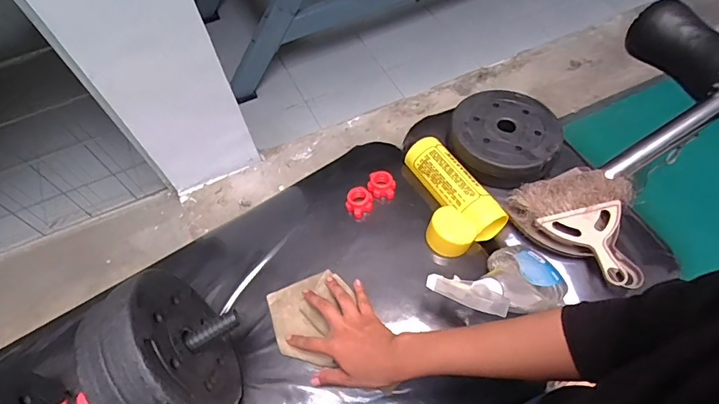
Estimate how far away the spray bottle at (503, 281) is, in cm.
57.6
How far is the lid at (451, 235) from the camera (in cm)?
65.0
